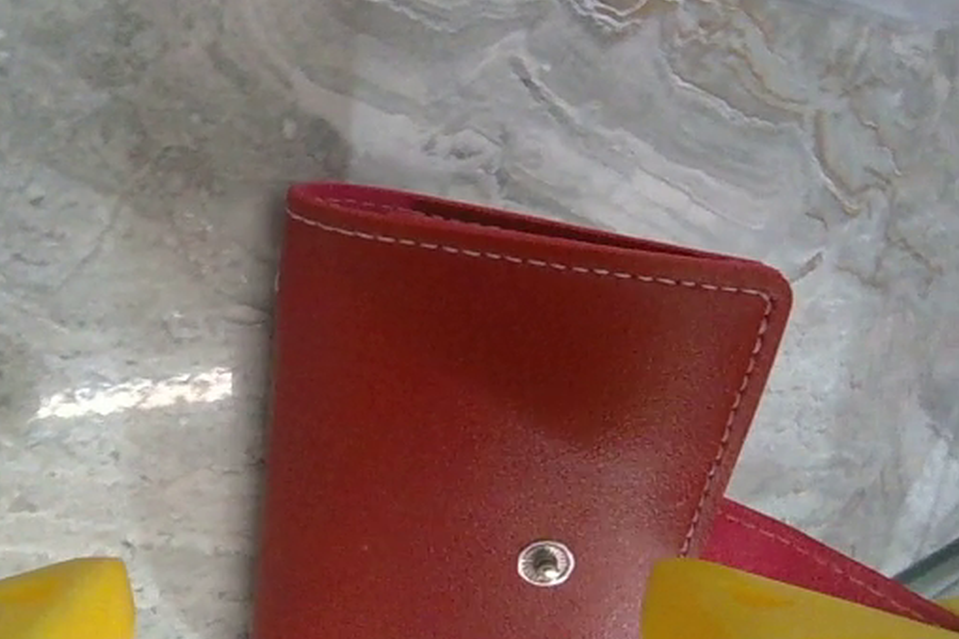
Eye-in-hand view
The side offset from the fingertips to the small red folding card holder seen at (515,396) works out to 2 centimetres to the right.
Along the camera's viewing axis, the small red folding card holder seen at (515,396) is 11 centimetres out.
